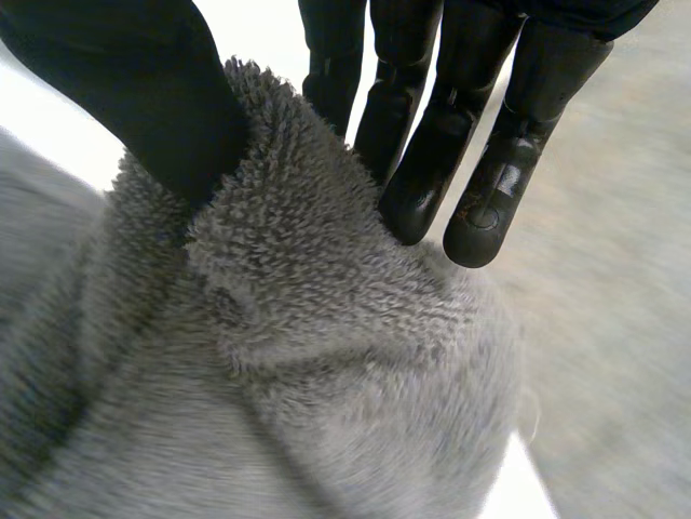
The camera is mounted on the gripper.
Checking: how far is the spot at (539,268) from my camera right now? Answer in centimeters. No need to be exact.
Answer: 67
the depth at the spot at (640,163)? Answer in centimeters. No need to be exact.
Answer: 63
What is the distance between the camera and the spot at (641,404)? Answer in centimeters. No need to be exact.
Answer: 53
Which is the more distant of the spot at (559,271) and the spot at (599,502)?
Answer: spot at (559,271)
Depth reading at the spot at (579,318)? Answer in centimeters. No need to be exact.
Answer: 61
